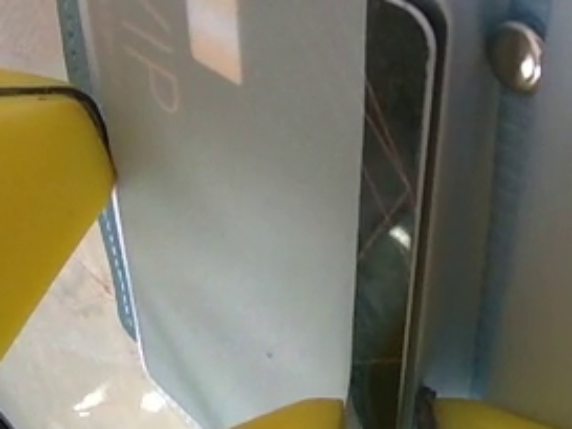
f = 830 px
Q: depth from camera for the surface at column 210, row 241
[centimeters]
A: Estimated at 11.2 cm.
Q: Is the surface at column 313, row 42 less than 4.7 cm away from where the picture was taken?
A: Nope.
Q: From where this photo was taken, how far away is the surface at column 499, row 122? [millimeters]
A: Roughly 70 mm.
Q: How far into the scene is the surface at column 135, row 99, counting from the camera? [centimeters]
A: 11.0 cm or so.
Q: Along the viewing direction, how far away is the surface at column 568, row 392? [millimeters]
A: About 79 mm.
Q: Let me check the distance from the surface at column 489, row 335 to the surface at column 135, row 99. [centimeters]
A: roughly 5.6 cm
